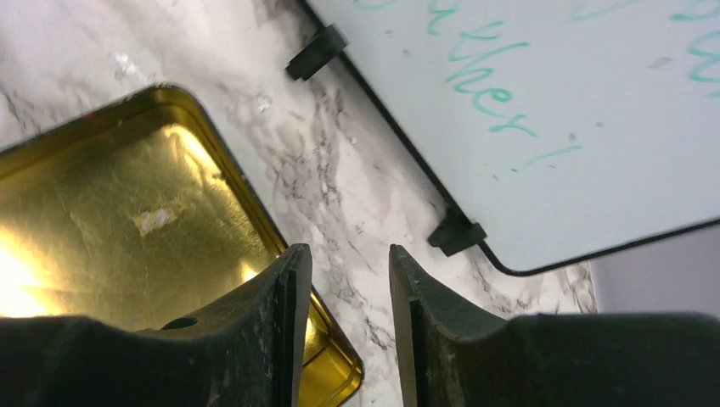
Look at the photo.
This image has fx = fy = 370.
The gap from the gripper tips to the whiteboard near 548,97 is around 0.133 m.
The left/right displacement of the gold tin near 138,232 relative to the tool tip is 0.107 m to the left.
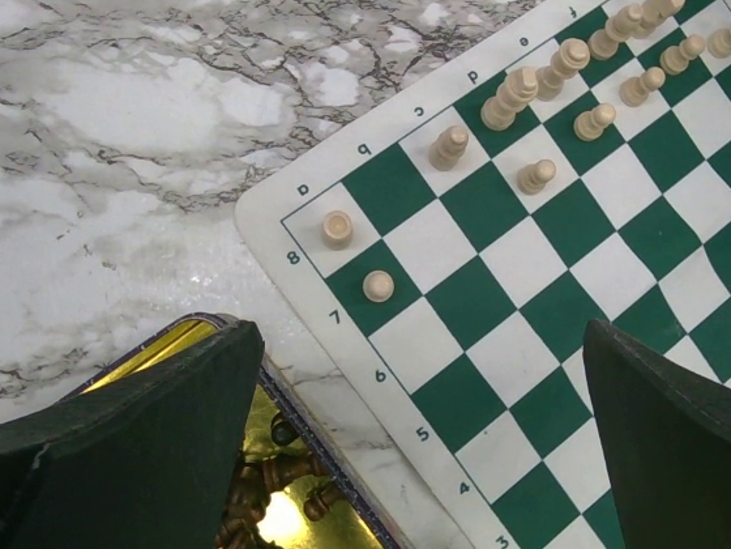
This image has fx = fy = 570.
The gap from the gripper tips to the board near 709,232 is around 0.246 m.
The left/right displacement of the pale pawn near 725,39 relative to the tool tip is 0.174 m to the right.
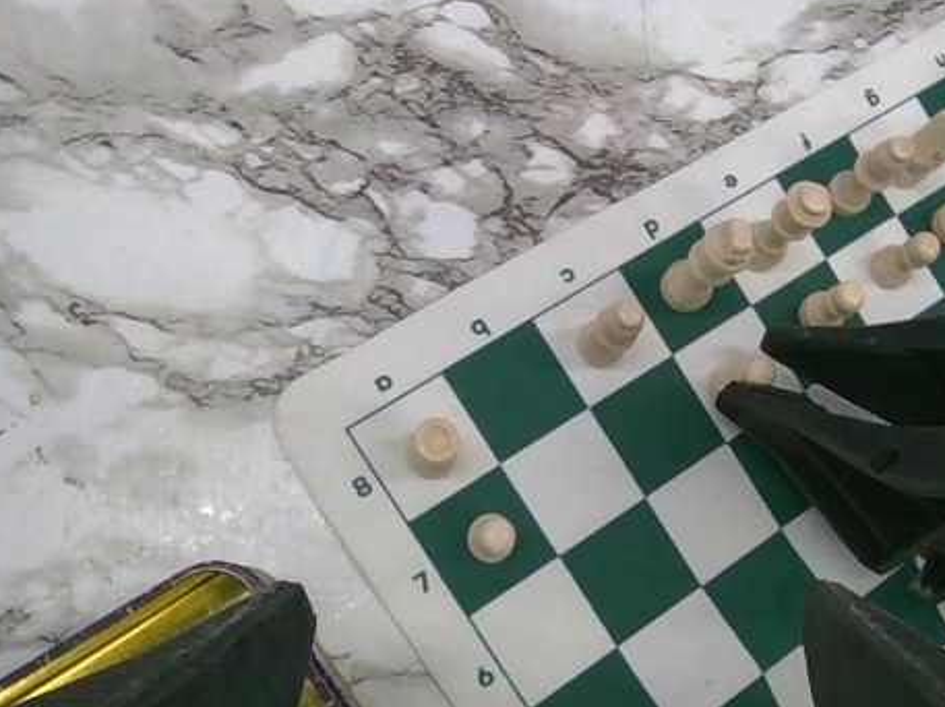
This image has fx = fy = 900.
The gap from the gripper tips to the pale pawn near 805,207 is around 0.192 m.
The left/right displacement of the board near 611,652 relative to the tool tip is 0.012 m to the right.
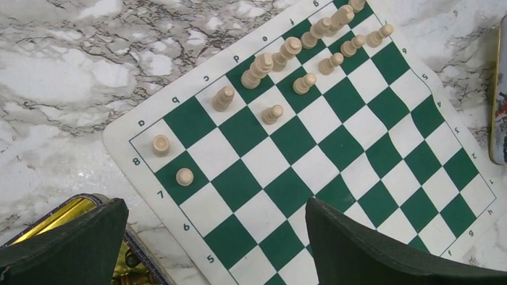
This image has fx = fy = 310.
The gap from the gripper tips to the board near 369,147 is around 0.243 m.
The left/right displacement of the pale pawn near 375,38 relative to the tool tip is 0.164 m to the right.
